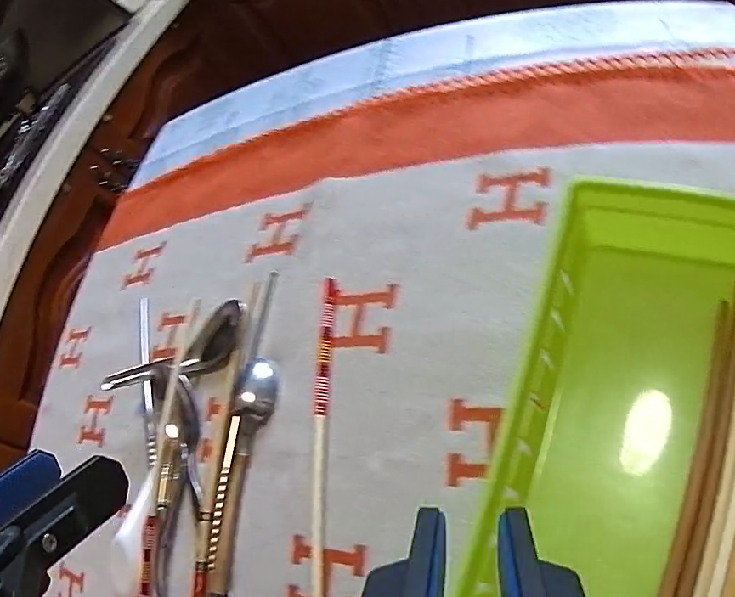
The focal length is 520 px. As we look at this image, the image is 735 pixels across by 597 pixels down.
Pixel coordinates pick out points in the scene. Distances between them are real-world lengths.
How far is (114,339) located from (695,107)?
0.50 metres

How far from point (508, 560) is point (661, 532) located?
0.13 meters

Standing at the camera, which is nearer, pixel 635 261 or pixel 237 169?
pixel 635 261

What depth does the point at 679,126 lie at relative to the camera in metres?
0.27

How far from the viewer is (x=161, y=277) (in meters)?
0.45

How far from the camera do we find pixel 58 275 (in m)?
0.61

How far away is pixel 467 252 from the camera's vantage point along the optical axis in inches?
11.67

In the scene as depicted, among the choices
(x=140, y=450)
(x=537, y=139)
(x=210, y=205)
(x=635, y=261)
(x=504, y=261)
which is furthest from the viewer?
(x=210, y=205)

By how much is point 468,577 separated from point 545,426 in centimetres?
8.1

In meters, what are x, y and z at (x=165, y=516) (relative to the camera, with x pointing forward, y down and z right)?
(0.304, 0.135, -0.139)

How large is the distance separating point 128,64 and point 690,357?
82.4 cm

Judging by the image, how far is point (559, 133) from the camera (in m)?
0.31

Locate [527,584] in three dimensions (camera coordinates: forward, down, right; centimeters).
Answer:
(8.0, 5.1, 2.8)

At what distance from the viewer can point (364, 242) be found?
1.112 ft

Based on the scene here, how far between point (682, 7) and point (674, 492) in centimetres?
40.4

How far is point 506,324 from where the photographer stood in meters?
0.26

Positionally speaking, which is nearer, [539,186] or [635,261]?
[635,261]

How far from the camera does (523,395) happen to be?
19.7cm

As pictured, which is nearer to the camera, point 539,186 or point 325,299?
point 539,186

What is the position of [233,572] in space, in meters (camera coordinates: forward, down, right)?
(0.267, 0.154, -0.085)

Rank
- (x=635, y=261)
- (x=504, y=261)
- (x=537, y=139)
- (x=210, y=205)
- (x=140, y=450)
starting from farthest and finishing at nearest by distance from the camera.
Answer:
(x=210, y=205) > (x=140, y=450) > (x=537, y=139) > (x=504, y=261) > (x=635, y=261)

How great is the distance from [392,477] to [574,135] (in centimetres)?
23.8

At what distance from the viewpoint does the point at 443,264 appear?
30.0 cm
